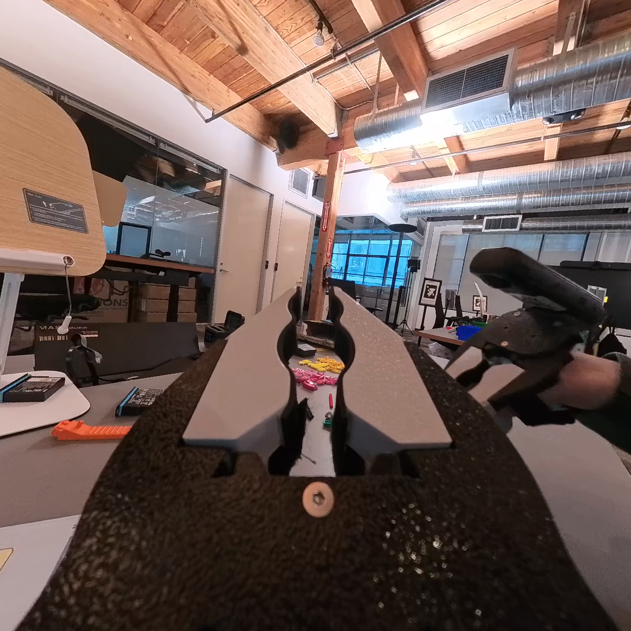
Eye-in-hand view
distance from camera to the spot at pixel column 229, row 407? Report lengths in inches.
2.8 inches from the camera.
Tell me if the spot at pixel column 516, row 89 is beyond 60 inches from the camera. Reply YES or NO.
YES
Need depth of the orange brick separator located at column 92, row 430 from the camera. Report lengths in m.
0.265 meters.
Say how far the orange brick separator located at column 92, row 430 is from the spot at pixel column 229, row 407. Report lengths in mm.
roughly 293 millimeters
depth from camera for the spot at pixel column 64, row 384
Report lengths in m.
The spot at pixel column 64, row 384 sits about 0.348 meters away.
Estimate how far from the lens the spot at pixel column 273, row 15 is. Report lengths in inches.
I'd say 103.5 inches.
